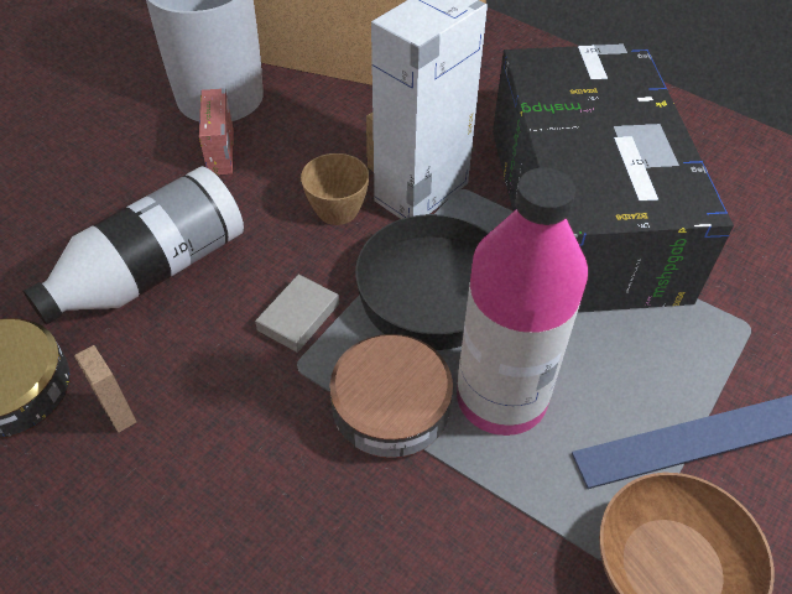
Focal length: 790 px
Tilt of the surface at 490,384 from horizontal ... 90°
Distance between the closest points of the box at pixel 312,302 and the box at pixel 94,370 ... 110mm
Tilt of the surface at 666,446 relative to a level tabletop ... 0°
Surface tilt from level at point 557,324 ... 90°
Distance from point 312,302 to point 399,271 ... 79mm
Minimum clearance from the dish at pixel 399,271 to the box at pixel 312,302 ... 16mm
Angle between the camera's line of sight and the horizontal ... 52°
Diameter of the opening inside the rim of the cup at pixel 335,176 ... 54mm
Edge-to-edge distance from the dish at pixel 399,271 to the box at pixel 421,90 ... 12mm
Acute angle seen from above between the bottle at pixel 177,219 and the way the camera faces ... 47°
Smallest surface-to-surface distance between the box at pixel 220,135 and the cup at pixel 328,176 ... 79mm
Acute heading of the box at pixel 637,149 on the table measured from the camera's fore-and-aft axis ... 6°
